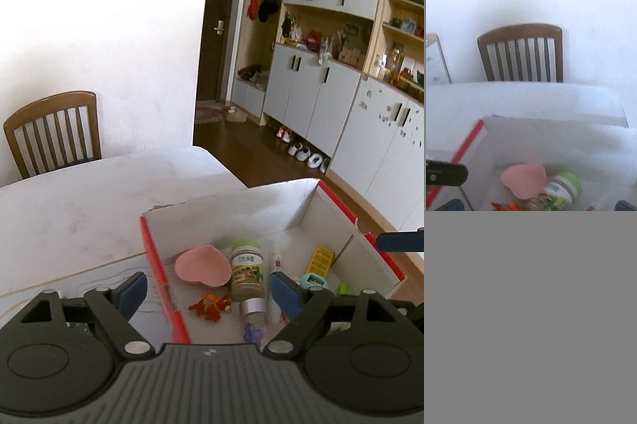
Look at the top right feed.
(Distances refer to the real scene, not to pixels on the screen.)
The direct distance between the spot at pixel (486, 34) and the spot at pixel (484, 83) works out to 0.60 m.
The direct distance between the spot at pixel (452, 111) and the spot at pixel (508, 210) works out to 0.37 m.
From the lens, the spot at pixel (486, 34) is about 1.20 m away.
Of the spot at pixel (631, 65) and the spot at pixel (508, 210), the shallower in depth is the spot at pixel (508, 210).
From the lens, the spot at pixel (505, 51) is about 1.30 m away.
The spot at pixel (452, 111) is at a depth of 0.60 m.
Measured from the camera, the spot at pixel (484, 83) is 0.70 m away.
